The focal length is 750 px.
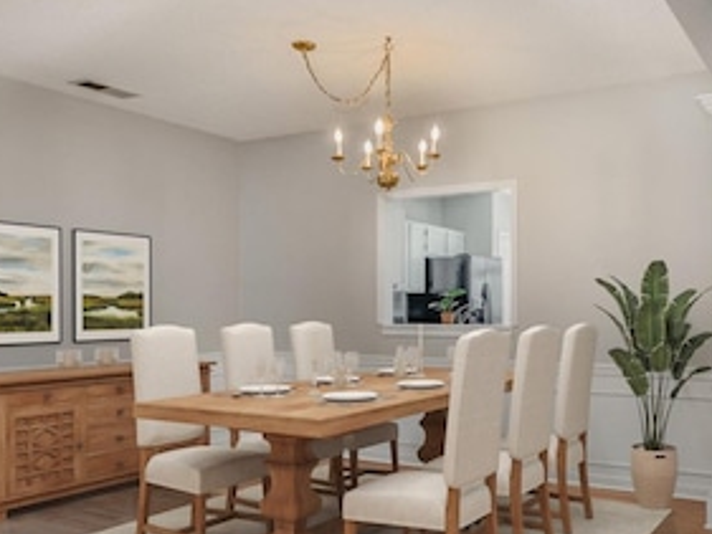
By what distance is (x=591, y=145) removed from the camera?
505cm

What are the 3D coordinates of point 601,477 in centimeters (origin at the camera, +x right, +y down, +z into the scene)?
(167, 143, 482)

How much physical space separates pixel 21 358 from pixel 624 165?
4.22 m

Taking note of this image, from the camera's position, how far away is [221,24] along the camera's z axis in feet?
13.6

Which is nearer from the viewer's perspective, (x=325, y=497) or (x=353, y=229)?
(x=325, y=497)

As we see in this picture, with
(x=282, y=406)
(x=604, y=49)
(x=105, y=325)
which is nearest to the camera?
(x=282, y=406)

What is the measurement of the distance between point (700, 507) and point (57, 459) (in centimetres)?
389

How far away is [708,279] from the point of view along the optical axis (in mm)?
4507

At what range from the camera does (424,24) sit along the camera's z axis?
3.98 metres

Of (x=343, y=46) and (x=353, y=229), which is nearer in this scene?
(x=343, y=46)

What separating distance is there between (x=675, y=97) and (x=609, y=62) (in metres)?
0.59

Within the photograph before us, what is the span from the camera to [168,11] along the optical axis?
4.01 meters

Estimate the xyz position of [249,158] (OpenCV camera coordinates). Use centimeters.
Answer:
(-90, -95, 684)

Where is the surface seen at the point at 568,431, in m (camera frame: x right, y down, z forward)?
(1.14, 0.87, 3.80)

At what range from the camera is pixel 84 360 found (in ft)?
17.8

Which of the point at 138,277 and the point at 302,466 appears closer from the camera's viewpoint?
the point at 302,466

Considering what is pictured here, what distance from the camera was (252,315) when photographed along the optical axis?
6807mm

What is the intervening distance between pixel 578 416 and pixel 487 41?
2.15m

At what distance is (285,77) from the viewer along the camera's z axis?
16.4 ft

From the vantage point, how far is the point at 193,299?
21.1ft

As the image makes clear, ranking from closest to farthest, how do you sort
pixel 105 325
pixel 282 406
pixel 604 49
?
1. pixel 282 406
2. pixel 604 49
3. pixel 105 325

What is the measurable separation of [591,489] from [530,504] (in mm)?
754

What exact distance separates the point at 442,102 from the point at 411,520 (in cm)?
344
